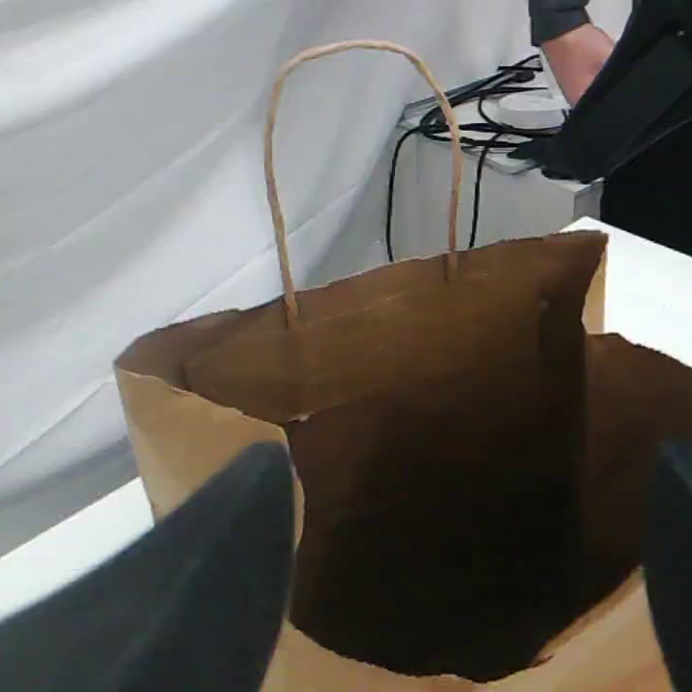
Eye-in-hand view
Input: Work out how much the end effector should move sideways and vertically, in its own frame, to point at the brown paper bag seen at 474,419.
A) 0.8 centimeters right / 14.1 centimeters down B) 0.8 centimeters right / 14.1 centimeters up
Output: A) 0.8 centimeters right / 14.1 centimeters down
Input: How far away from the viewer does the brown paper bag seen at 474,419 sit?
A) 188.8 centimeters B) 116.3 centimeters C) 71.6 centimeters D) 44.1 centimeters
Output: D) 44.1 centimeters
